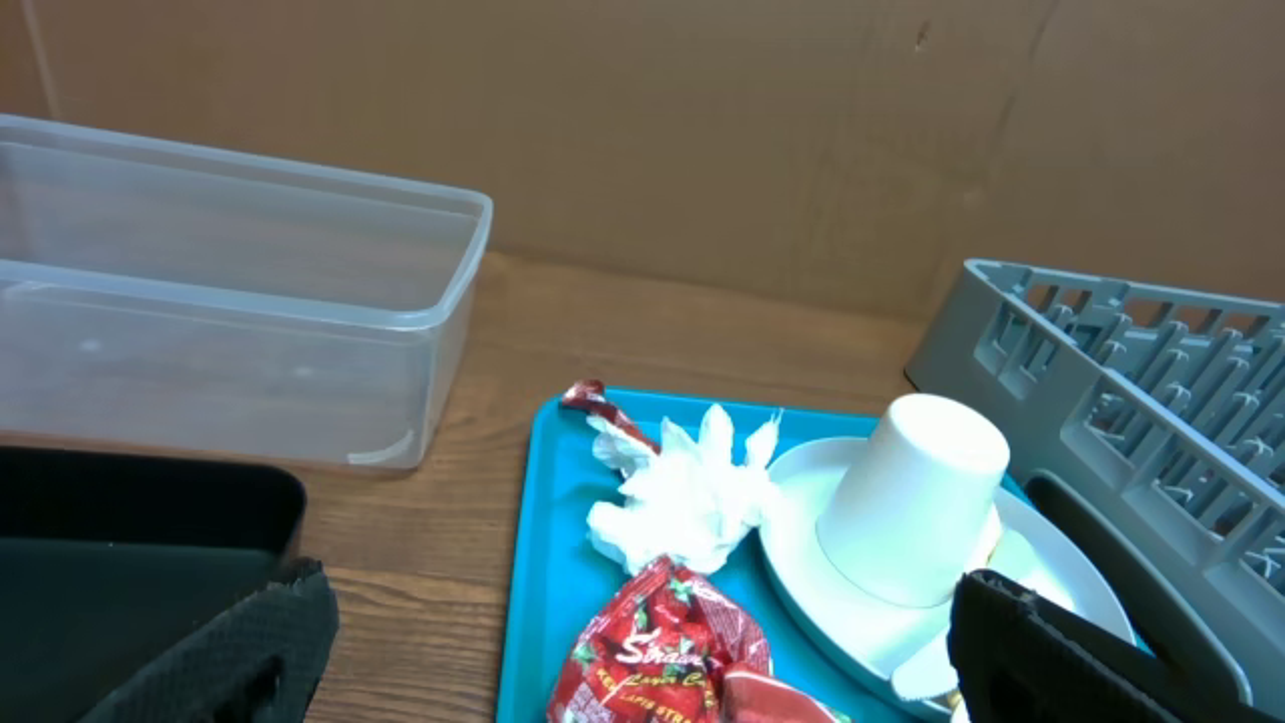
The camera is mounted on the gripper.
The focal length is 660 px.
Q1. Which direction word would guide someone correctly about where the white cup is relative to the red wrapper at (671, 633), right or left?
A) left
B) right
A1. B

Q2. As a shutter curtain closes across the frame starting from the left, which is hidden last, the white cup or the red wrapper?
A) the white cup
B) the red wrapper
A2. A

